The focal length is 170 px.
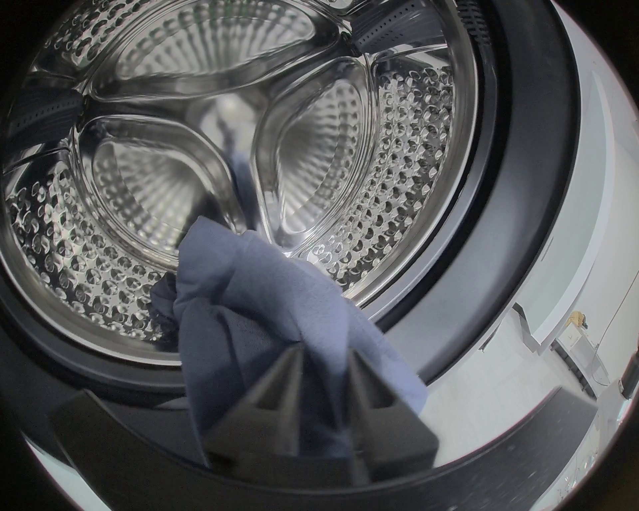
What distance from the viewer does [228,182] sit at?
0.216 metres

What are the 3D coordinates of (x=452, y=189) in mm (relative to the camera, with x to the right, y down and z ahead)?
(101, -49, 105)

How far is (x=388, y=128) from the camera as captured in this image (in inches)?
9.53

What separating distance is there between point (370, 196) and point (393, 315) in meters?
0.238

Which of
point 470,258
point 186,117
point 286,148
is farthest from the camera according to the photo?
point 286,148

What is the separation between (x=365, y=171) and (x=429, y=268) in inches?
10.29

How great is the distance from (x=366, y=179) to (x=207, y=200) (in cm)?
27.7

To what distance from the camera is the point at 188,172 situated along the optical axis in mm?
189

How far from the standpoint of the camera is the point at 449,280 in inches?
3.96

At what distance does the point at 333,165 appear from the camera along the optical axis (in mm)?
308

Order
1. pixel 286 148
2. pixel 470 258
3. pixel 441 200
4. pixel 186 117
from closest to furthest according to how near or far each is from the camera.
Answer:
pixel 470 258 < pixel 441 200 < pixel 186 117 < pixel 286 148

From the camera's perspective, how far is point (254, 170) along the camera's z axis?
220mm

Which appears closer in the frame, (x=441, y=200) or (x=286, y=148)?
(x=441, y=200)

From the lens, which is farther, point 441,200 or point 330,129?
point 330,129

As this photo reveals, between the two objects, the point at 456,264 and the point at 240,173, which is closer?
the point at 456,264

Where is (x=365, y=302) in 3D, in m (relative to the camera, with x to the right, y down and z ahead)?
(0.036, 0.037, 0.128)

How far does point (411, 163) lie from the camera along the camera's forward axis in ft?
0.731

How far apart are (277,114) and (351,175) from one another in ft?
0.600

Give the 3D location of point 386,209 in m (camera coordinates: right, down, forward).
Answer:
(0.109, -0.073, 0.262)

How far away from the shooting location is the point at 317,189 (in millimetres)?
318

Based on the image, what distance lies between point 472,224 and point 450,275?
0.127 ft

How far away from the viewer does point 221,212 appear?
9.52 inches

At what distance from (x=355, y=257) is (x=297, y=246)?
124mm
